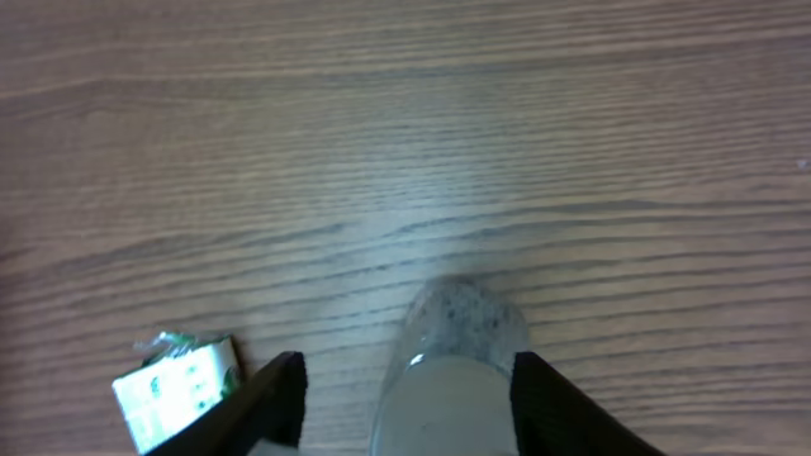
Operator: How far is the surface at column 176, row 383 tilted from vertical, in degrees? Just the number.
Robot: 88
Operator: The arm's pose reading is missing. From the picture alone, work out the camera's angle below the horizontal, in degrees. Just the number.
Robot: 83
